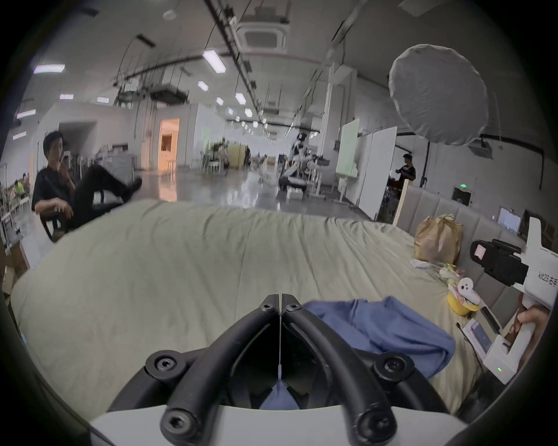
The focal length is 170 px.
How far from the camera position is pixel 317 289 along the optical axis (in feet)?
1.424

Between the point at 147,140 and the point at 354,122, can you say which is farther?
the point at 147,140

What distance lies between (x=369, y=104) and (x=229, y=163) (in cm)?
638.7

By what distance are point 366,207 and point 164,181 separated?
5261mm

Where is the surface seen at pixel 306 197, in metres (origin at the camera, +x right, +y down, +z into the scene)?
(0.653, -0.639, 3.929)

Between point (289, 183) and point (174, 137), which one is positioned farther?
point (174, 137)

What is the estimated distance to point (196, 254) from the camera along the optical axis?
0.494m

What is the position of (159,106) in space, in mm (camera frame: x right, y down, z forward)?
(-5108, -5017, 4630)

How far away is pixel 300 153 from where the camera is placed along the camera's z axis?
12.562 feet

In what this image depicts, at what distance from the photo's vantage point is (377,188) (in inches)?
105.30

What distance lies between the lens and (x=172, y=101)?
177.43 inches

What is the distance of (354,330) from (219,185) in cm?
421.6

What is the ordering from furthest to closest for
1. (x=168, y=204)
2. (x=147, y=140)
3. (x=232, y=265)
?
(x=147, y=140) → (x=168, y=204) → (x=232, y=265)

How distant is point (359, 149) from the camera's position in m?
3.576

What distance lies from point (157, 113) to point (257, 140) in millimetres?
4744

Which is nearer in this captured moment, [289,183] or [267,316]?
[267,316]

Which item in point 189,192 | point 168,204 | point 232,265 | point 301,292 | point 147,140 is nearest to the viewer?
point 301,292

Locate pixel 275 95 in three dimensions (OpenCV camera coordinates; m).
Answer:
(-0.163, -5.599, 5.810)

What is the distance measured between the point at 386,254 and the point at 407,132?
872.3 centimetres

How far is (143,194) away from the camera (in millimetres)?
2779

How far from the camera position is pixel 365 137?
10.640 feet

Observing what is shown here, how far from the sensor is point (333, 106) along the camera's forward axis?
478.2cm

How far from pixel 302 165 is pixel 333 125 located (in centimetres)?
257.0
